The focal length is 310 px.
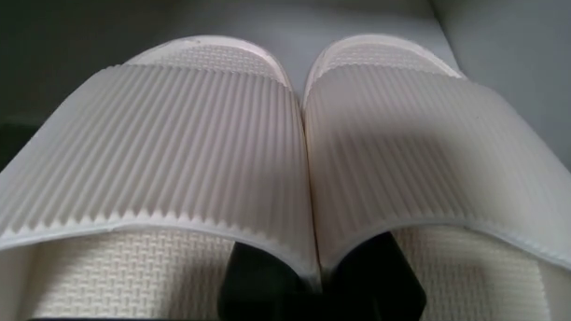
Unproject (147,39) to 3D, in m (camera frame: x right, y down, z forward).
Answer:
(-0.104, -0.092, 0.229)

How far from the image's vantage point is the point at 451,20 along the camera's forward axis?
0.237m

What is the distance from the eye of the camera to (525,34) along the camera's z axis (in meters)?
0.169

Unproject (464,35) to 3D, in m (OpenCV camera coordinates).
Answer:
(0.130, -0.091, 0.220)

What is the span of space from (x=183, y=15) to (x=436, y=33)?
20.5cm

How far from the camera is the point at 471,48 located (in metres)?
0.213

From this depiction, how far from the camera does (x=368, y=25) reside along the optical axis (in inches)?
9.73

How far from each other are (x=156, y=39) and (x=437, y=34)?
0.727ft

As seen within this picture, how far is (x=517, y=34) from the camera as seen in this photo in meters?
0.174

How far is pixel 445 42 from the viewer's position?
0.794ft

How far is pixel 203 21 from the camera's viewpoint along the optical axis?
0.793 ft

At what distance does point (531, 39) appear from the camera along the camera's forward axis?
16.7cm

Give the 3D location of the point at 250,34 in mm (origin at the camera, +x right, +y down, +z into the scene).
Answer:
(-27, -97, 236)

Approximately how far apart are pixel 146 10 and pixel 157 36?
0.031 metres

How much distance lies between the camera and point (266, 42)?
234 mm
